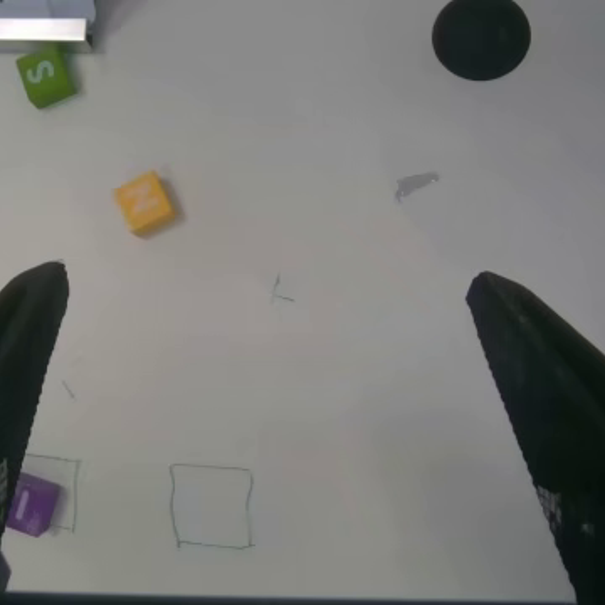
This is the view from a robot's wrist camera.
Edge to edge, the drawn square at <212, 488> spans 47 millimetres.
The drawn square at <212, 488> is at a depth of 332 millimetres.
